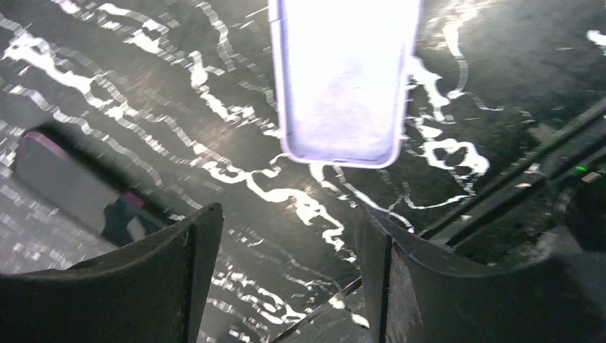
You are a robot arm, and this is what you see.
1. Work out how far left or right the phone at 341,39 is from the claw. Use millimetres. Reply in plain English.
31mm to the right.
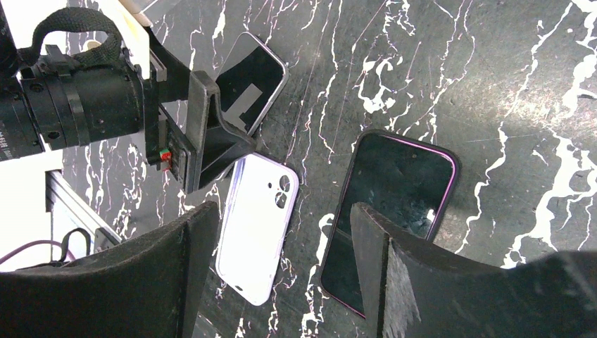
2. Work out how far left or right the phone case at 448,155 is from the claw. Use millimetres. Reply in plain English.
107mm to the right.
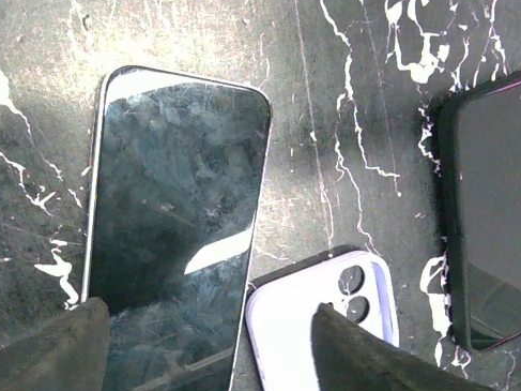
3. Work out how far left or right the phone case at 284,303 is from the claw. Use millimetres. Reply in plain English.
36mm to the right.
